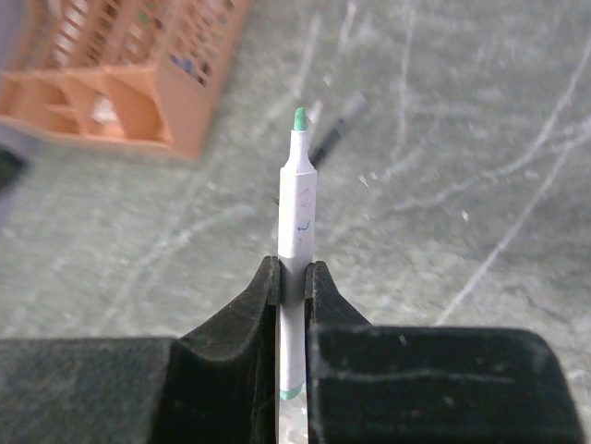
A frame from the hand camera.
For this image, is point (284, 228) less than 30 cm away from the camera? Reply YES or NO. YES
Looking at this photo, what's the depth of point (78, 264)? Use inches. Looks like 20.6 in.
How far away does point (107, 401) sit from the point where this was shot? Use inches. The depth is 1.3 in.
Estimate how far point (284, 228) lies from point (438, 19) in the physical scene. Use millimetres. Roughly 313 mm.
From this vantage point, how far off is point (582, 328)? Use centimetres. The camera is 24.3 cm from point (582, 328).
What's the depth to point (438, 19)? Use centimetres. 35.4 cm.
